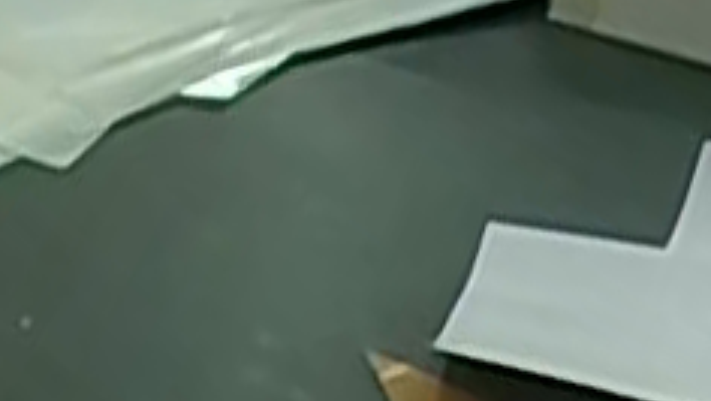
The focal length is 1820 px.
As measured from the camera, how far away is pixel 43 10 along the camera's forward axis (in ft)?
2.57

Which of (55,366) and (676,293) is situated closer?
(55,366)

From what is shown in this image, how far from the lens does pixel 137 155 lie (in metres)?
0.68

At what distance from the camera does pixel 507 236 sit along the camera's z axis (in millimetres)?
638

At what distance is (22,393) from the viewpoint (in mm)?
524

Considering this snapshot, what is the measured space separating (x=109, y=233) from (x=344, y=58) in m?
0.20

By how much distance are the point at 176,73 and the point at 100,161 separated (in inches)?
4.84

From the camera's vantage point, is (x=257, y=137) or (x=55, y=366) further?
(x=257, y=137)

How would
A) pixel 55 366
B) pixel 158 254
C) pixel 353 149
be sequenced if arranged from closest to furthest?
1. pixel 55 366
2. pixel 158 254
3. pixel 353 149

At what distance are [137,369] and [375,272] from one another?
0.10 meters

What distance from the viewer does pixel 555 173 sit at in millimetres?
684

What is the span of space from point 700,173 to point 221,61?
243mm

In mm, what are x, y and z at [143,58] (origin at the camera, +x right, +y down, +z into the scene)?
(-91, -61, 781)

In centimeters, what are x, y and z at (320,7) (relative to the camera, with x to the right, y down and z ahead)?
(-1.6, -9.1, 85.4)

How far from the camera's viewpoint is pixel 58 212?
63.1 cm

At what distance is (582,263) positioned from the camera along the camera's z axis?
629mm

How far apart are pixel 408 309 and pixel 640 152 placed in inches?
6.01

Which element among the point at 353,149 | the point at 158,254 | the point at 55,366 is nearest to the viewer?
the point at 55,366

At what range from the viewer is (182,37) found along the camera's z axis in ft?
2.66

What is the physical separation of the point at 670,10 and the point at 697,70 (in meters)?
0.03

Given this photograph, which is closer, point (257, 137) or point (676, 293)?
point (676, 293)

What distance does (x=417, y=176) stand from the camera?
2.226 feet

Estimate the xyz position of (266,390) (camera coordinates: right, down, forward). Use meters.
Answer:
(-0.026, 0.056, 0.540)
